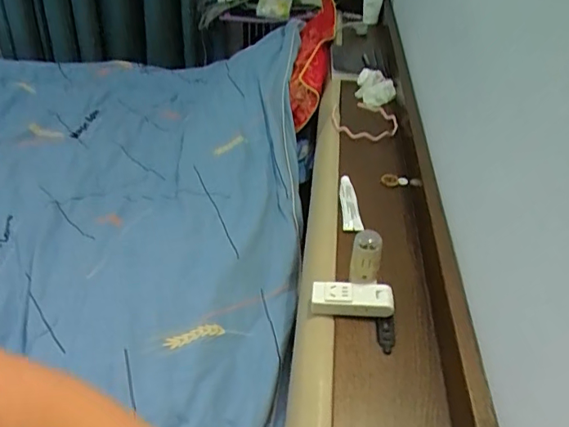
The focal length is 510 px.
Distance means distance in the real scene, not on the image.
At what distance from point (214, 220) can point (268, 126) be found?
383mm

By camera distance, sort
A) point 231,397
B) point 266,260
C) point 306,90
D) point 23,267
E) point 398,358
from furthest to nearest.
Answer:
point 306,90
point 23,267
point 266,260
point 231,397
point 398,358

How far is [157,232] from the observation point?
1001 millimetres

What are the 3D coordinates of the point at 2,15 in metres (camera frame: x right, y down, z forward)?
(-1.098, -0.770, 2.000)

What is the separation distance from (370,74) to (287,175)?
0.289 meters

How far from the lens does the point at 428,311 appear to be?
619 millimetres

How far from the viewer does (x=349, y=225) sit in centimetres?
72.8

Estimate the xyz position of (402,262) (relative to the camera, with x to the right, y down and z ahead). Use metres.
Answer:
(0.155, 0.064, 0.673)

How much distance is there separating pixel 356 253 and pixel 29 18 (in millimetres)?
1722

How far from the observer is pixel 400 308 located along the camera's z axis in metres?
0.603

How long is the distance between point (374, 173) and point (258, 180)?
338mm

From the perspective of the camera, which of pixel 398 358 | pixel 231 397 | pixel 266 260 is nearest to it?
pixel 398 358

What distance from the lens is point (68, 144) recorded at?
4.610 ft

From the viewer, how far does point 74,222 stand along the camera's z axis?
1103mm

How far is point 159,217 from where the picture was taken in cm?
103.4

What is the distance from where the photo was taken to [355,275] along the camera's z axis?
0.609 meters

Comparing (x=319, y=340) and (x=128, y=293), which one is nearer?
(x=319, y=340)

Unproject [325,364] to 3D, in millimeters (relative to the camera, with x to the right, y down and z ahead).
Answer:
(44, 161, 549)

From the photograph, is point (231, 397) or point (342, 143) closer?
point (231, 397)

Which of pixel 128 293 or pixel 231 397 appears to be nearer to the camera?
pixel 231 397

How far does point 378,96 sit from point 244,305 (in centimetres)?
53.1

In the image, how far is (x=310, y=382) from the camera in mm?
540

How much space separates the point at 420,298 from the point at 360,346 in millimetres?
117
